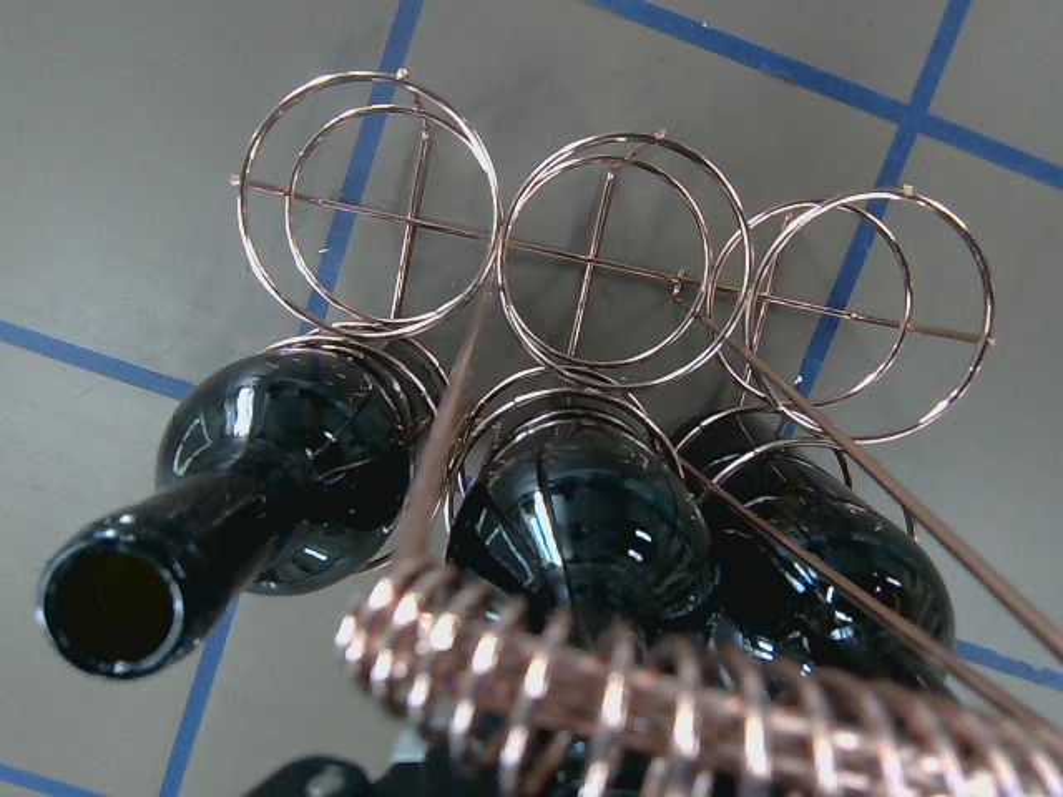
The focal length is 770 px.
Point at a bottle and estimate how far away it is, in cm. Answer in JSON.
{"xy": [283, 465], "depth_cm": 18.2}
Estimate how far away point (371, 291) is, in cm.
36.7
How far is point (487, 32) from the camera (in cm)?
34.5
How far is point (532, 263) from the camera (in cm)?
36.5
